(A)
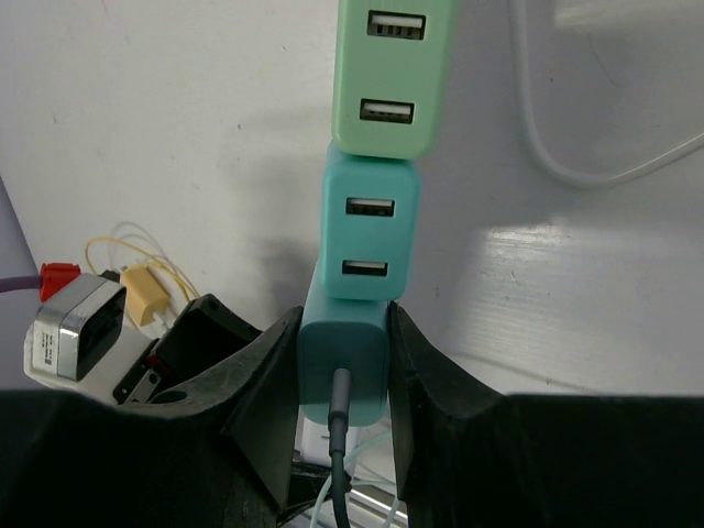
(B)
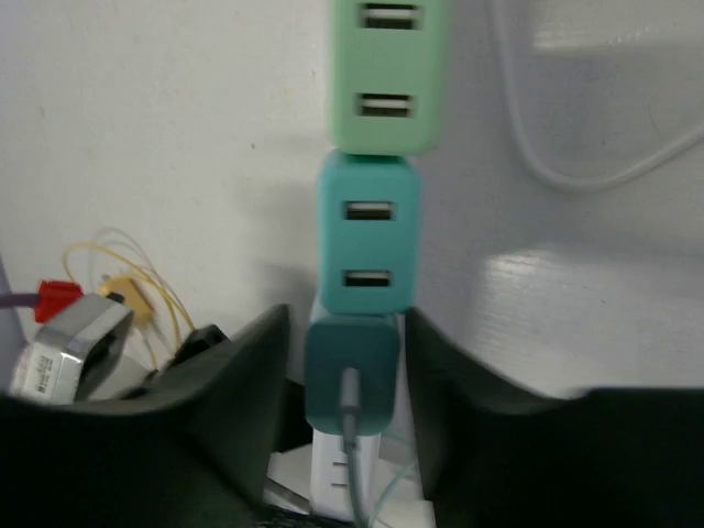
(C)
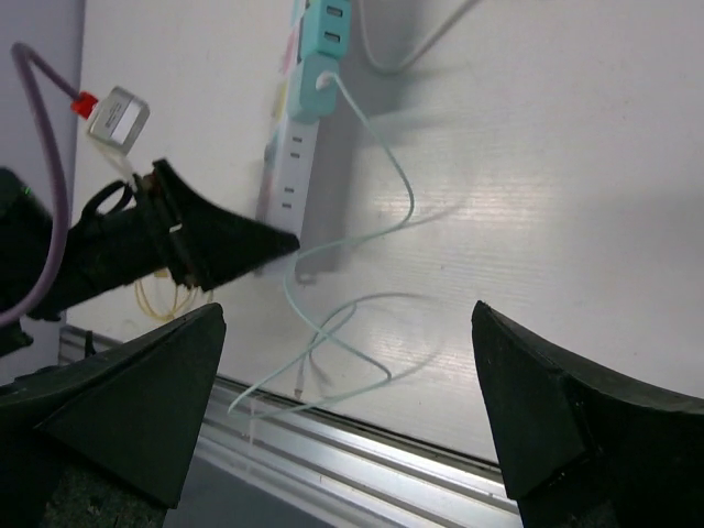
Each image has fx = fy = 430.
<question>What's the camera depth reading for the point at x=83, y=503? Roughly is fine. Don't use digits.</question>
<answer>Three inches</answer>
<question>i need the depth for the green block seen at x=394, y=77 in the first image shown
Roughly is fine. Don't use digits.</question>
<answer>Four inches</answer>
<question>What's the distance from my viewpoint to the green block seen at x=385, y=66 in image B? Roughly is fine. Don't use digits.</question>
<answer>Four inches</answer>
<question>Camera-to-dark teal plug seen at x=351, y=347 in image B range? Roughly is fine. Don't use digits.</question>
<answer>Five inches</answer>
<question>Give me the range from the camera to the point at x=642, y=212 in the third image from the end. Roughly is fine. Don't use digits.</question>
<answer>Seven inches</answer>
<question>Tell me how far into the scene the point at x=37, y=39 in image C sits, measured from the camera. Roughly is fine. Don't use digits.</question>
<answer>Twenty-eight inches</answer>
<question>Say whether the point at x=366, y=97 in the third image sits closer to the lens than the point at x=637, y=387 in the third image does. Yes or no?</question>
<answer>No</answer>
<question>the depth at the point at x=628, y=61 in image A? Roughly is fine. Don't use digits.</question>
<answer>Six inches</answer>
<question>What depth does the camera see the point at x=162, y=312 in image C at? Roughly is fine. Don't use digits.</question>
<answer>Twenty-two inches</answer>
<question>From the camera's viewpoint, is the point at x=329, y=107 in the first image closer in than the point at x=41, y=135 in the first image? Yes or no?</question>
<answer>Yes</answer>
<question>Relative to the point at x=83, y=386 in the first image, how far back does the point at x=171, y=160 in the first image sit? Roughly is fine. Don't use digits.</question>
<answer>Five inches</answer>
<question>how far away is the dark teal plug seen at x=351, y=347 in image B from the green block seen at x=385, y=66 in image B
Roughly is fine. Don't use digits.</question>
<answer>Three inches</answer>
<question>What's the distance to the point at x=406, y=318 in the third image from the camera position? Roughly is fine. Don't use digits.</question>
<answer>Fourteen inches</answer>
